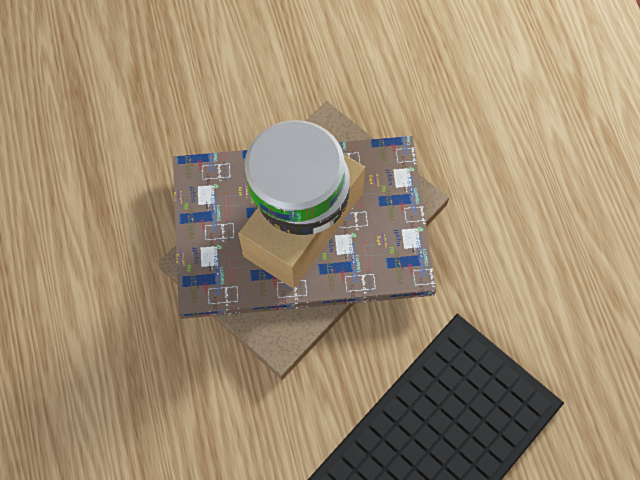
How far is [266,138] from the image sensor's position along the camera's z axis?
760 millimetres

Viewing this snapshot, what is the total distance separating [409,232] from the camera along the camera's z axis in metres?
0.870

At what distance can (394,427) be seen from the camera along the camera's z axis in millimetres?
822

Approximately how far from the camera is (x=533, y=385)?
836 millimetres

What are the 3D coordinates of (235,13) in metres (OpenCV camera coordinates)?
(-0.096, -0.257, 1.009)

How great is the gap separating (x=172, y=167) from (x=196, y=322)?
173mm

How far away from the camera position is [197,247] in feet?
2.839

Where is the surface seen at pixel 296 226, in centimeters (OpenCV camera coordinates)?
(-2.1, -1.2, 77.9)

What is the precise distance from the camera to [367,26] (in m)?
1.002

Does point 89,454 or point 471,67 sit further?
point 471,67

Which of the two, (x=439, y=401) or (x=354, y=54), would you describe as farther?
(x=354, y=54)

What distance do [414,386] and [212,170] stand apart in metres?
0.293

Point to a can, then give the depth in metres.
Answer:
[294,170], 0.749 metres

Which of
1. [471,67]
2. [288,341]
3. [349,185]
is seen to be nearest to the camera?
[349,185]

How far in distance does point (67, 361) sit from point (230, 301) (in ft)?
0.561

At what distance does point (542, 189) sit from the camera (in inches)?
36.46

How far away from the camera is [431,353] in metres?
0.847

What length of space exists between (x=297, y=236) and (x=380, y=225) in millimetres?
107
